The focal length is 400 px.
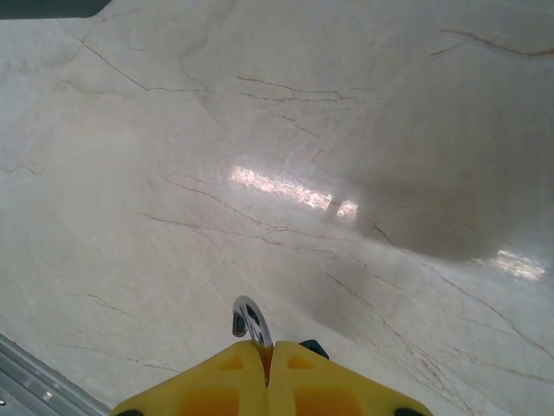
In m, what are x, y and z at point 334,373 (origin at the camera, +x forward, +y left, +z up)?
(0.075, -0.011, -0.031)

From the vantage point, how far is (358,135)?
10.6cm

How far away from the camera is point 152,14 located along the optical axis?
119 mm

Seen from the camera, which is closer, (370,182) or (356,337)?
(370,182)

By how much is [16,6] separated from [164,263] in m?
0.100

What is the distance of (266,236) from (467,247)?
2.35 inches

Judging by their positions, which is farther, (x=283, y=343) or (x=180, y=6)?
(x=180, y=6)

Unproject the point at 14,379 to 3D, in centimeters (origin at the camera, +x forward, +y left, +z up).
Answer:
(31.2, 21.3, -13.9)

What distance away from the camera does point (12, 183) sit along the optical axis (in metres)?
0.195

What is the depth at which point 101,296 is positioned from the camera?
197 mm

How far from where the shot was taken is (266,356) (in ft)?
0.270

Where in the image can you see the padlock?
(251, 325)

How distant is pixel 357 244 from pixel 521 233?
41mm

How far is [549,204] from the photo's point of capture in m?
0.092

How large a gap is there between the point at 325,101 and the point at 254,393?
0.072 metres

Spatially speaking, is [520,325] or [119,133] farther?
[119,133]

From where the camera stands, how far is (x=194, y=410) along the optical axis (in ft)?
0.235

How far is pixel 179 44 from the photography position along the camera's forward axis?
119 mm
